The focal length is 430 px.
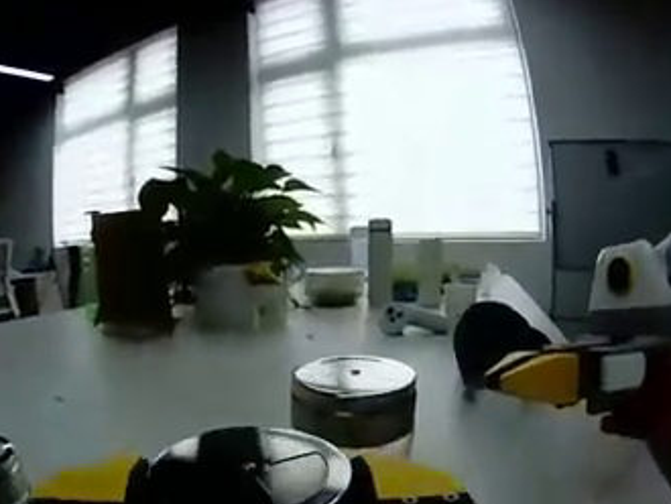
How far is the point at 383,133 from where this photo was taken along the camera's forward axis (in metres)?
2.440

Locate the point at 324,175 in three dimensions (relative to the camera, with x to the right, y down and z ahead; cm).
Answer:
(-6.2, -46.6, 258.9)

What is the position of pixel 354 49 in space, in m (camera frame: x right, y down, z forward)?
(0.165, -1.258, 2.461)

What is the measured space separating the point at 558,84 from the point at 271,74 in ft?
5.994

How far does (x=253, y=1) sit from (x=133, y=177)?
1.727 meters

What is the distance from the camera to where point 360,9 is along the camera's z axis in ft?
7.940

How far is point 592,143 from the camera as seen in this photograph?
5.711 ft

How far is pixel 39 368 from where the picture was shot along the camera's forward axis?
50.1 cm

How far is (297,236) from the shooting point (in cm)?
261.2

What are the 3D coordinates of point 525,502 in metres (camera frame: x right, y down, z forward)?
(0.146, 0.172, 0.244)

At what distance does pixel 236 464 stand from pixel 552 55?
8.416 feet

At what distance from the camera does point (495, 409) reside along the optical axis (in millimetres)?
420

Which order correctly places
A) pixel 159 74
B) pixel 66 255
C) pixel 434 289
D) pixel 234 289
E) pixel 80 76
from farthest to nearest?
pixel 80 76, pixel 159 74, pixel 66 255, pixel 434 289, pixel 234 289

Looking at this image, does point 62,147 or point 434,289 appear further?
point 62,147

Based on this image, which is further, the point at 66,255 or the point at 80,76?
the point at 80,76

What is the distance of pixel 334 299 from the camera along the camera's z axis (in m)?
1.136

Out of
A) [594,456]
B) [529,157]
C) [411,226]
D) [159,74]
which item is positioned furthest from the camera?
[159,74]

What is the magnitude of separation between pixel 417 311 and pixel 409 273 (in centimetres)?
34.9

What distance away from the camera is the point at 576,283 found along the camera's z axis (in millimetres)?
1819

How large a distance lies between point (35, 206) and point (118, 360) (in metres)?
4.185

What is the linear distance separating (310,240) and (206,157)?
3.249ft

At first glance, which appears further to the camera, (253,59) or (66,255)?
(253,59)

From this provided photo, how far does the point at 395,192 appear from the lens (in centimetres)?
243.8
